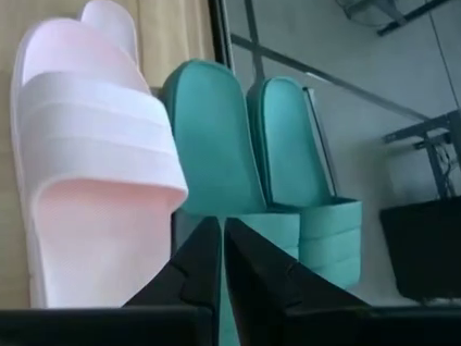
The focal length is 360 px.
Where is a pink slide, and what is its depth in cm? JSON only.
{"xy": [100, 174], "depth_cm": 19.1}
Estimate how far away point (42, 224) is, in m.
0.195
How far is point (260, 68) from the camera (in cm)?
211.6
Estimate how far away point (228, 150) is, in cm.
29.0
